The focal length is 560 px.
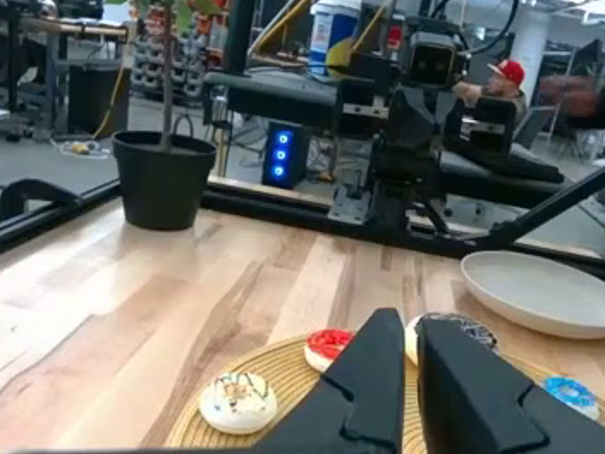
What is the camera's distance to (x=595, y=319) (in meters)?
0.569

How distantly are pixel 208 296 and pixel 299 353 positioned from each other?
0.121 m

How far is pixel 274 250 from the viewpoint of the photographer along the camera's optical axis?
642mm

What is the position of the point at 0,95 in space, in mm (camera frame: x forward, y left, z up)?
(4061, 2045, 898)

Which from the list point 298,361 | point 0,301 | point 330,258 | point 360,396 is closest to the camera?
point 360,396

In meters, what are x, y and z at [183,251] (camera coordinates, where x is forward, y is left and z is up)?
(0.605, 0.124, -0.027)

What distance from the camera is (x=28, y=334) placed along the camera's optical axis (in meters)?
0.437

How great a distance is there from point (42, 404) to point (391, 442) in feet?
1.209

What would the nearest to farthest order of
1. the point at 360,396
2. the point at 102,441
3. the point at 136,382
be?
the point at 360,396 → the point at 102,441 → the point at 136,382

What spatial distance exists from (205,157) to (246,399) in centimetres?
35.9

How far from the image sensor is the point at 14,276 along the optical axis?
51.3cm

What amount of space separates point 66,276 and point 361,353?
49.5cm

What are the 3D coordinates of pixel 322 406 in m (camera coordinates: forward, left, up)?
(0.067, -0.003, -0.022)

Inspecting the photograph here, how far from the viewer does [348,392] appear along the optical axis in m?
0.071

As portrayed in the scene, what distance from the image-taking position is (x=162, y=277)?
0.547m

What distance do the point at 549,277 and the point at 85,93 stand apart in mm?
3899

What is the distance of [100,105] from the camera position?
4058mm

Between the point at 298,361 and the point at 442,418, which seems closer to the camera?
the point at 442,418

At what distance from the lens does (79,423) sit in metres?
0.357

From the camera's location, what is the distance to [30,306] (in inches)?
18.55

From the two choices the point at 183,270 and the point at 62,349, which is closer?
the point at 62,349

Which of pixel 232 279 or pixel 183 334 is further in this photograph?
pixel 232 279

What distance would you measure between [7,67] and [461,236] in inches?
158.90
